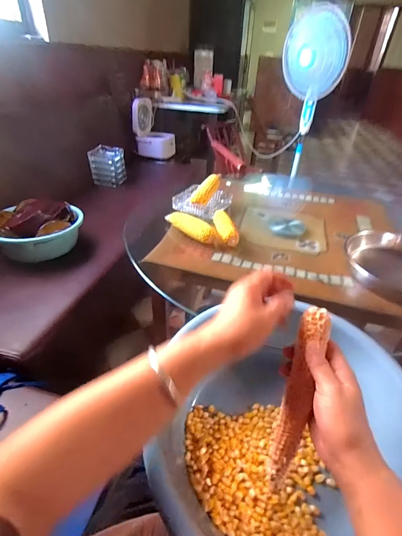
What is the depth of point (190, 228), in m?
0.75
